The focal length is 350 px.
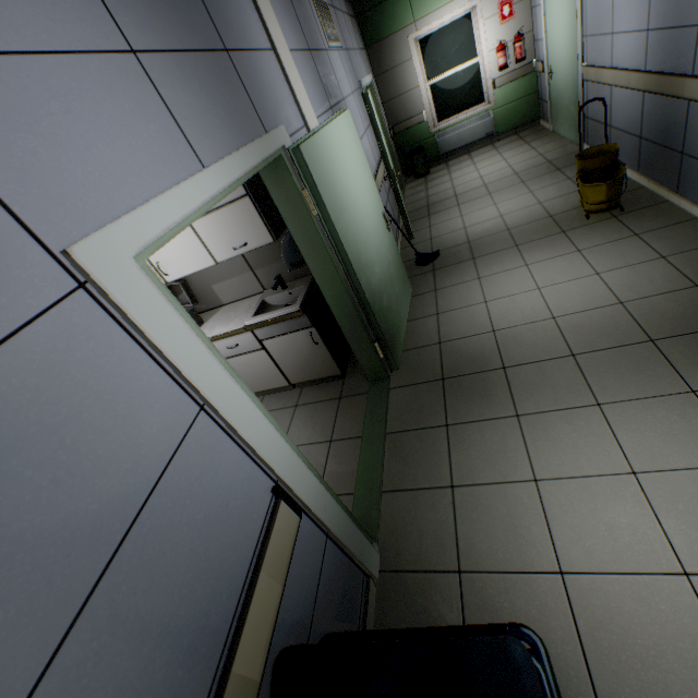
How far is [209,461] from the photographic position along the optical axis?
45.0 inches

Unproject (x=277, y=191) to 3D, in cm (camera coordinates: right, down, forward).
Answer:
(-48, -105, 233)

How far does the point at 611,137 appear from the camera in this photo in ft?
15.1

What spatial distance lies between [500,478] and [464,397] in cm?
73

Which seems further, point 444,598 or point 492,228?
point 492,228

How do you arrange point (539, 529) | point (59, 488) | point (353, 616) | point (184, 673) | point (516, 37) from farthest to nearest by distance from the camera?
point (516, 37) → point (539, 529) → point (353, 616) → point (184, 673) → point (59, 488)

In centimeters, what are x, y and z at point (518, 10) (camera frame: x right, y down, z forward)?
(311, -621, 640)

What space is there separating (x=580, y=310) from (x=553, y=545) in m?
2.03

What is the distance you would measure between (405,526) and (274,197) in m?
2.32

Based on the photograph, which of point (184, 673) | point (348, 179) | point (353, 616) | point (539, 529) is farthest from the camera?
point (348, 179)

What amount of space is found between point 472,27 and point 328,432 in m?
8.27

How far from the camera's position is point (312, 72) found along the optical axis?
321 centimetres

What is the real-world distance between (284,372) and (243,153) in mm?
2260

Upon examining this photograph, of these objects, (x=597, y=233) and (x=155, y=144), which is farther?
(x=597, y=233)

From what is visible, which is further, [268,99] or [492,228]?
[492,228]

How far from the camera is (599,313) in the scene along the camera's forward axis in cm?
291

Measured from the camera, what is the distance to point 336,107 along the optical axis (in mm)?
3764

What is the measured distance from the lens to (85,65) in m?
1.04

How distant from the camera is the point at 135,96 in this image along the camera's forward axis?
1.19 m

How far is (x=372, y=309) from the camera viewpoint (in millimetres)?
2939

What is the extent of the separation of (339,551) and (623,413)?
1943 millimetres

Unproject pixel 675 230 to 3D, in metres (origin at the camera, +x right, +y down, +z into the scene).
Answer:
(3.08, -1.12, 3.29)

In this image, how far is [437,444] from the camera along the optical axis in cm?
259
